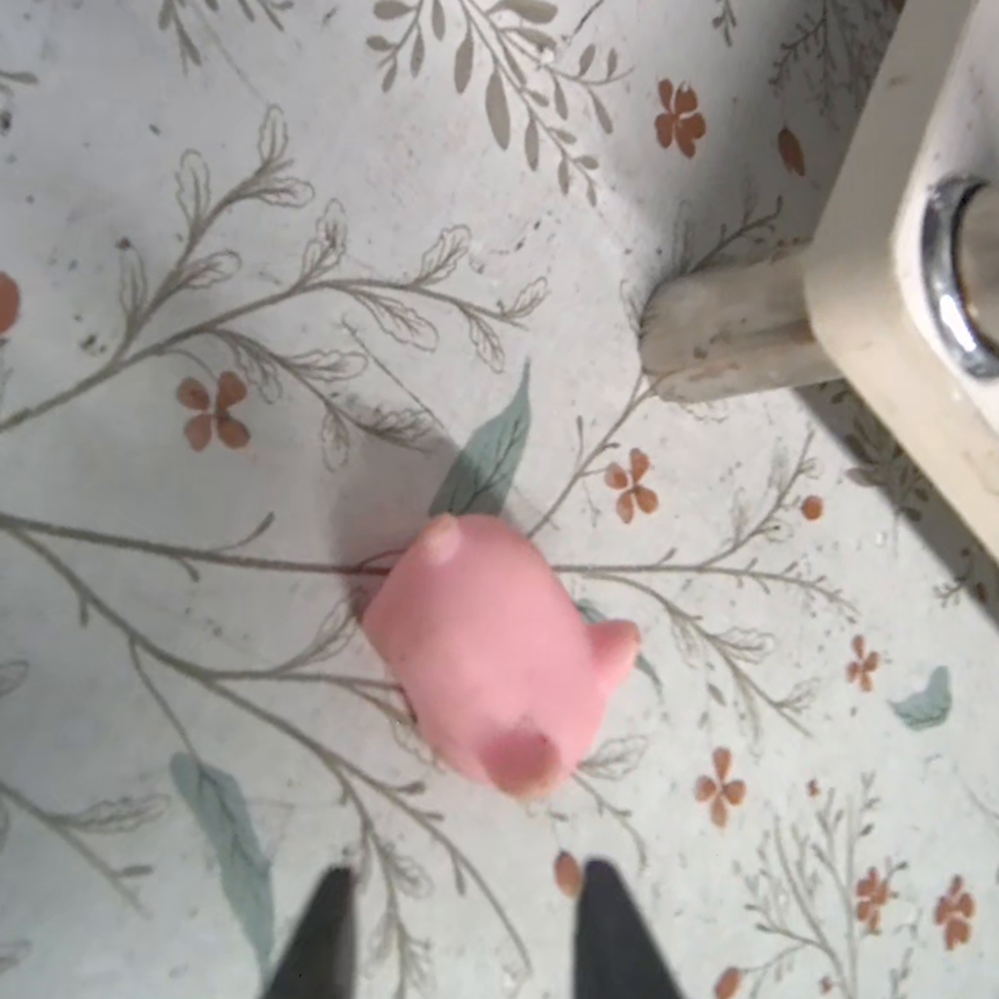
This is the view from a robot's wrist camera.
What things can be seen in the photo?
A small rounded toy, a patterned cloth, part of a pale stand with a post, and gripper tips
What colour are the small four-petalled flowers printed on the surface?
Rusty orange-brown
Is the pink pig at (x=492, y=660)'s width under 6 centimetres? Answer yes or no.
yes
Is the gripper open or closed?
Open
